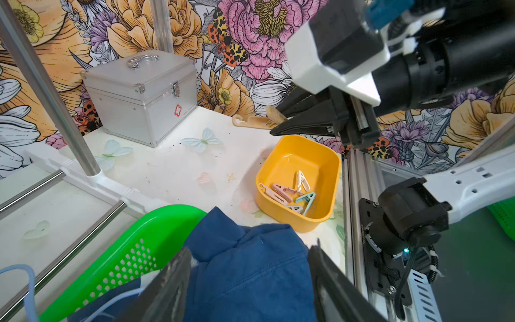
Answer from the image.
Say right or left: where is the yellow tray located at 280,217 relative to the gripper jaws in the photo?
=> right
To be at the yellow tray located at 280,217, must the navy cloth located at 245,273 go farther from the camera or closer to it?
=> farther
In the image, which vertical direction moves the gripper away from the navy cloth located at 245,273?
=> up
